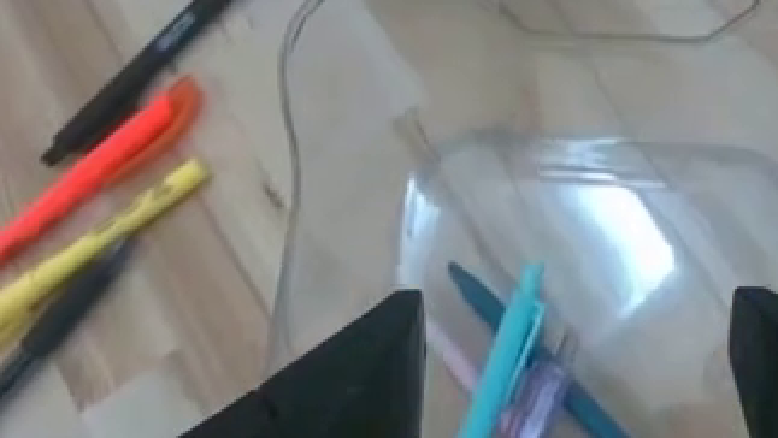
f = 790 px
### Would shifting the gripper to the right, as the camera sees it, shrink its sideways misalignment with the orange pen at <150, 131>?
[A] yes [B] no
[B]

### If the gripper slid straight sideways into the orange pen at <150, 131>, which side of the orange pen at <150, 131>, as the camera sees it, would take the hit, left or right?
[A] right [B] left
[A]

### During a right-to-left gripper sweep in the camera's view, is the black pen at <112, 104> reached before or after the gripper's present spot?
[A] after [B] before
[A]

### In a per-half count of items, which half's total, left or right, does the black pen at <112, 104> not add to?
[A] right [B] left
[A]

